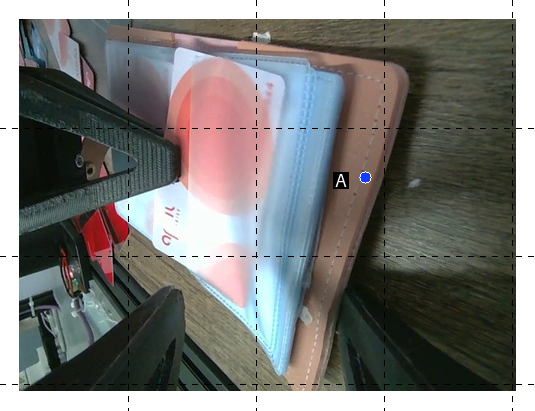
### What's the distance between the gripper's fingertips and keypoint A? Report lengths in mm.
47

